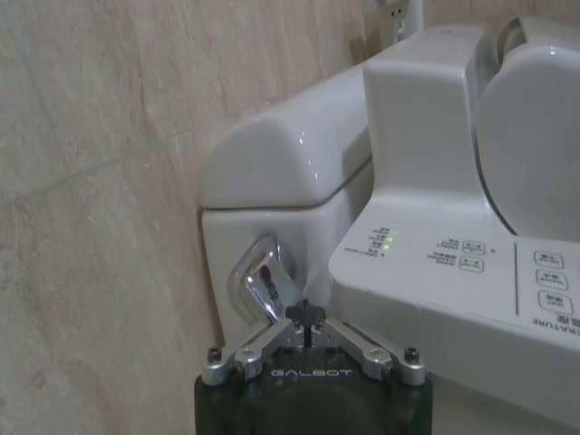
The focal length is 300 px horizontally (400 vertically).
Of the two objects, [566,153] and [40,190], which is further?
[40,190]

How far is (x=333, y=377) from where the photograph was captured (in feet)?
0.42

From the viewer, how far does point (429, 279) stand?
148 mm

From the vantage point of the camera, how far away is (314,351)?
14.7cm

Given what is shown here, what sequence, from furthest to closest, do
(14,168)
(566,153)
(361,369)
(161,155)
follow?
(161,155)
(14,168)
(566,153)
(361,369)

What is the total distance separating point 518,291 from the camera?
13.3 cm

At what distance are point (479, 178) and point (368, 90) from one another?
0.287 ft

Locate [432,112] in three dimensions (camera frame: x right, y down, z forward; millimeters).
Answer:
(92, -55, 193)

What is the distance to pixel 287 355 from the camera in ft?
0.47

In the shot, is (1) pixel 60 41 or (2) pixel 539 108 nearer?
(2) pixel 539 108

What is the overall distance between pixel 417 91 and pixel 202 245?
222mm

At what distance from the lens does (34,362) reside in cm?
19.4

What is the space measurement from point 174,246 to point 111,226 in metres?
0.06

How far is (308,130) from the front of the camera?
239 millimetres

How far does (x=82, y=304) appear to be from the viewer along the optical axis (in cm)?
21.7

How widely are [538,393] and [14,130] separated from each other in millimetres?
310

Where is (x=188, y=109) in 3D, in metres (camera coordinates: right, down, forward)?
(-0.109, -0.089, 0.303)

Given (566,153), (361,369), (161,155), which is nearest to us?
(361,369)

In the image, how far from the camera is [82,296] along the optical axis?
21.8 cm

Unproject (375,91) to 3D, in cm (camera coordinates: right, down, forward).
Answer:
(5.9, -7.1, 21.0)

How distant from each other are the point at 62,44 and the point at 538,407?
0.33 metres

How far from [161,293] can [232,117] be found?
6.77 inches

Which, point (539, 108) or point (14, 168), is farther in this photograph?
point (14, 168)
